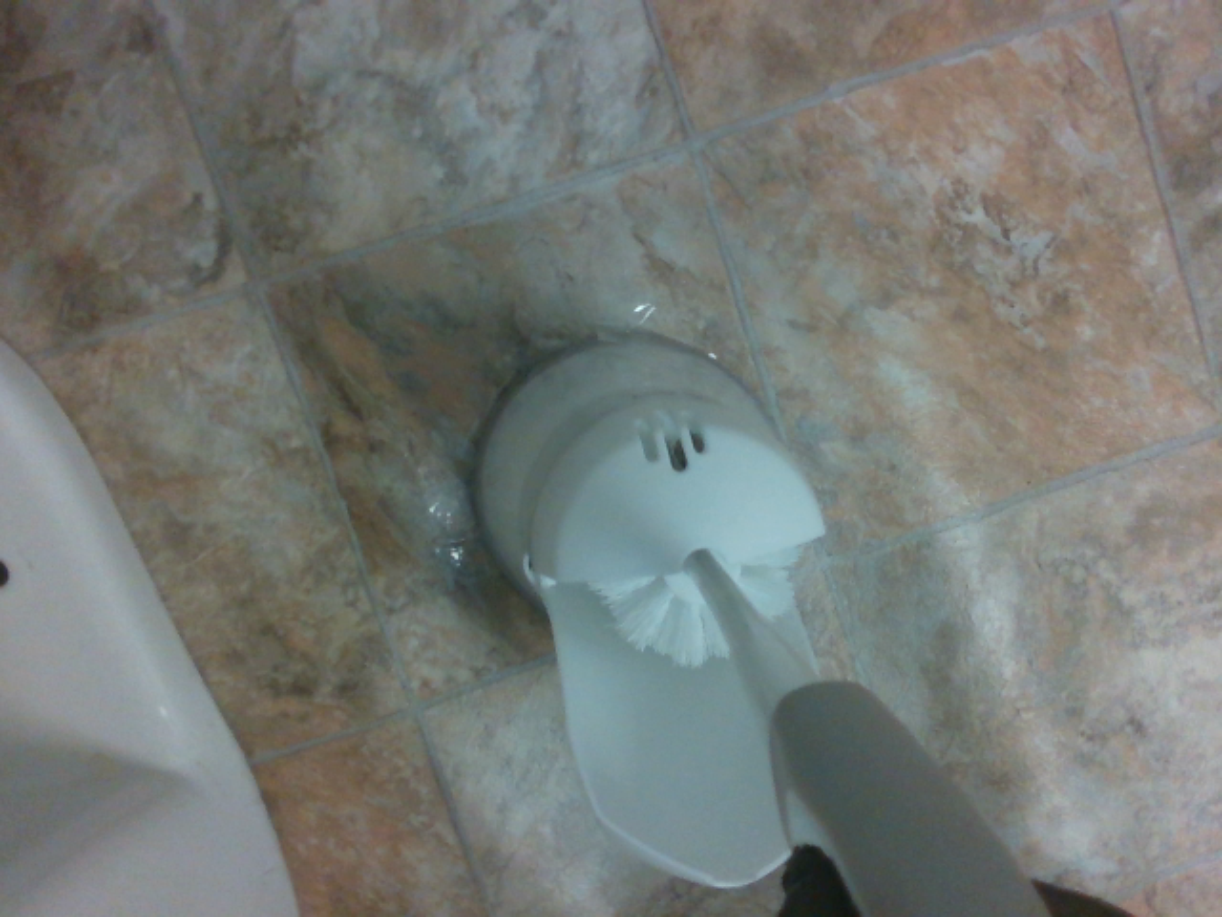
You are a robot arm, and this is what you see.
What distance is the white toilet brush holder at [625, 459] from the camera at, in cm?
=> Roughly 35.3 centimeters from the viewpoint.
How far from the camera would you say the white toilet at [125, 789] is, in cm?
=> Estimated at 48.5 centimeters.
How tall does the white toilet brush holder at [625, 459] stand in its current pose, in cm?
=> It stands 18.5 centimeters high.
